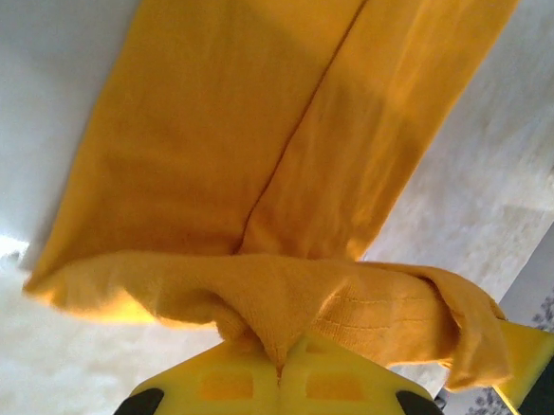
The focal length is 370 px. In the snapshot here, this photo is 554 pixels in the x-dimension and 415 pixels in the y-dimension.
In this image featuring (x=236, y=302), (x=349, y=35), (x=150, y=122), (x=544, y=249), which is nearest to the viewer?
(x=236, y=302)

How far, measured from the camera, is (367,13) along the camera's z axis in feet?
0.61

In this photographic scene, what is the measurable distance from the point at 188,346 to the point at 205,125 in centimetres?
13.2

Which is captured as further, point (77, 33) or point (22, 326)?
point (22, 326)

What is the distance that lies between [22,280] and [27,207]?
3.2 centimetres

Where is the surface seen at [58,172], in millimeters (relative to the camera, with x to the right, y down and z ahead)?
(-81, -13, 137)

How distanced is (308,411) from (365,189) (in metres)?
0.20

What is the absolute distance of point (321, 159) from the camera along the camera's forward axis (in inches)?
8.24

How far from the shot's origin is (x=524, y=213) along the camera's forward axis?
1.552 feet

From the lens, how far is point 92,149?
0.14 meters

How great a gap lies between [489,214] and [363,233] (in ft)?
0.73

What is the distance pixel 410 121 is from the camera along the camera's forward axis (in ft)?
0.81

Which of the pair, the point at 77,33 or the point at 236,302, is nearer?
the point at 236,302

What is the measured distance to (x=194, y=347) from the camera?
221mm

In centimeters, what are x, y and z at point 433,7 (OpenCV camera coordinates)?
(8.9, -11.4, 21.3)

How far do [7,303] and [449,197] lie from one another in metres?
0.32

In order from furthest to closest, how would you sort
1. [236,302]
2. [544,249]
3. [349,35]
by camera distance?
1. [544,249]
2. [349,35]
3. [236,302]

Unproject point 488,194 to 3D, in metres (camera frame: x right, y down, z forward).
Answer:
(0.215, -0.013, 0.378)

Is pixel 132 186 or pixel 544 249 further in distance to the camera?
pixel 544 249

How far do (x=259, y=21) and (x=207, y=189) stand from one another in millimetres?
75

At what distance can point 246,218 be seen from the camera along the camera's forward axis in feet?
0.64

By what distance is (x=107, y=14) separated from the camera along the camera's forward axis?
12.5cm

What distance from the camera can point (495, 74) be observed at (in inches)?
11.30
